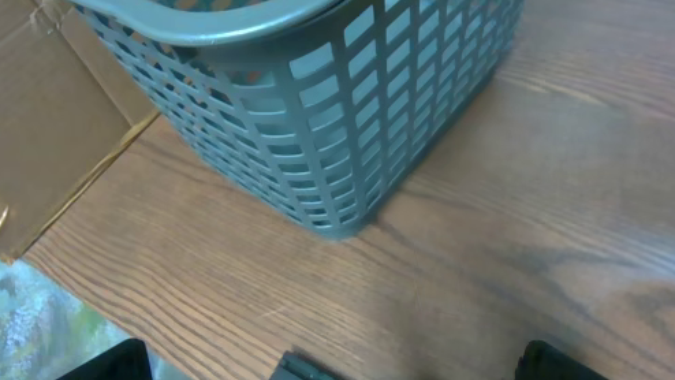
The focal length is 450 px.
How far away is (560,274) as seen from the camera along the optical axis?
384 mm

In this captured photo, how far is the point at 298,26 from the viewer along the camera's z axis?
7.51 inches

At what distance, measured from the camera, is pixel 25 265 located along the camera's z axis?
0.519m

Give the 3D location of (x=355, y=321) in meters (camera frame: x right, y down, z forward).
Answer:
(0.016, 0.118, 0.392)

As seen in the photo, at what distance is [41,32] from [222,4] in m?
0.187

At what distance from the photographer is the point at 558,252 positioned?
39.6cm

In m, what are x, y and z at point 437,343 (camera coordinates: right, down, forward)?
(0.084, 0.129, 0.369)

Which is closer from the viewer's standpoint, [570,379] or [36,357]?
[570,379]

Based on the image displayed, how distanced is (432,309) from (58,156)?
45.2 centimetres

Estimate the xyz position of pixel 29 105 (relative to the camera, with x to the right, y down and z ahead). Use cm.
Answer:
(-32.9, -9.0, 46.7)

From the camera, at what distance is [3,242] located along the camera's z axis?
1.609 feet

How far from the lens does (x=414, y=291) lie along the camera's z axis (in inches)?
15.69

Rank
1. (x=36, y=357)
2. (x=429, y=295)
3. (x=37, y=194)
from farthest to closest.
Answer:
1. (x=36, y=357)
2. (x=37, y=194)
3. (x=429, y=295)

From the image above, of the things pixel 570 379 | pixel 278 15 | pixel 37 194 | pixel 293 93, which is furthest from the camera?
pixel 37 194

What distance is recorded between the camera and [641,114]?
0.468 meters

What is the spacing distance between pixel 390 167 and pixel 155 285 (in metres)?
0.270

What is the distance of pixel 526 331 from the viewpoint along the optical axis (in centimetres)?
36.1

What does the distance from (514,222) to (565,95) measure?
0.590ft

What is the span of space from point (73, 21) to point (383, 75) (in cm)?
38.1

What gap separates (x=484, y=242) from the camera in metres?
0.414

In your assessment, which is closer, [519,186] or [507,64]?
[519,186]

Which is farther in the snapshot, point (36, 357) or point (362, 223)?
point (36, 357)

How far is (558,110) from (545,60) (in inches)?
3.22
